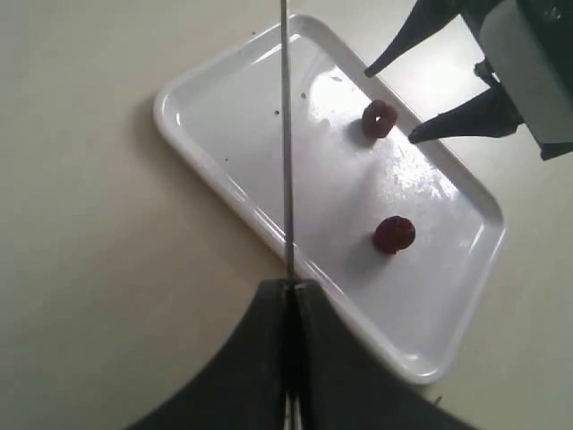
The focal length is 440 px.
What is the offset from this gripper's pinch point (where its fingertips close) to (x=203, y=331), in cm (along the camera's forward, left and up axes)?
(12.1, 4.6, -4.3)

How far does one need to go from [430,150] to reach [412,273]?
11.8 centimetres

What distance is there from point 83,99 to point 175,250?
10.6 centimetres

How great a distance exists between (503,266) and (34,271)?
340mm

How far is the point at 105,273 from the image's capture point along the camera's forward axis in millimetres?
231

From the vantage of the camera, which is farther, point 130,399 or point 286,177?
point 286,177

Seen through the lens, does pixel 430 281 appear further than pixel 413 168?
No

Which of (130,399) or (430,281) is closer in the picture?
(130,399)

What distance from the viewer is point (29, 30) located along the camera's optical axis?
0.27 m

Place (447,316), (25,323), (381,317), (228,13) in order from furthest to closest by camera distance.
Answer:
1. (228,13)
2. (447,316)
3. (381,317)
4. (25,323)

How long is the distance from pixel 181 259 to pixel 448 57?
358mm

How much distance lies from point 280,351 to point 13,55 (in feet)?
0.84

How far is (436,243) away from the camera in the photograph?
1.127ft

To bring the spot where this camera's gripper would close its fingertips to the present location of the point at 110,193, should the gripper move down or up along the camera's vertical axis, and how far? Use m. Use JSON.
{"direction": "up", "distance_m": 0.033}

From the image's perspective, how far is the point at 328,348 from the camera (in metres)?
0.08

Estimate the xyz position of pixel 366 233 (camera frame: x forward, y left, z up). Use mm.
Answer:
(317, -59, -28)

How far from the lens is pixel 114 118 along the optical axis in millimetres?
269

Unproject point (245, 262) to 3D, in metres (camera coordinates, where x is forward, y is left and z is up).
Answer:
(0.269, 0.024, -0.041)

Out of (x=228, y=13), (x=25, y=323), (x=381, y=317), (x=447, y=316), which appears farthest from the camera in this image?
(x=228, y=13)

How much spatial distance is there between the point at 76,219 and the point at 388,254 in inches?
8.04

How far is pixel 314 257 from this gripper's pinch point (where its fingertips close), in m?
0.17

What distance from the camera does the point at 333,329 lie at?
0.292 ft

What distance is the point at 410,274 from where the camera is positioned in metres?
0.32

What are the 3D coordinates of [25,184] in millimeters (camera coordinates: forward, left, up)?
(232, 135, 6)

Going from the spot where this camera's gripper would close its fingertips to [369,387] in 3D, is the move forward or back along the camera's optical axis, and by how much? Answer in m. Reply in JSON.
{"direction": "back", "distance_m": 0.051}

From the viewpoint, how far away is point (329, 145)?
33.5 cm

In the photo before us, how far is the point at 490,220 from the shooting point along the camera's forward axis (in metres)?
0.38
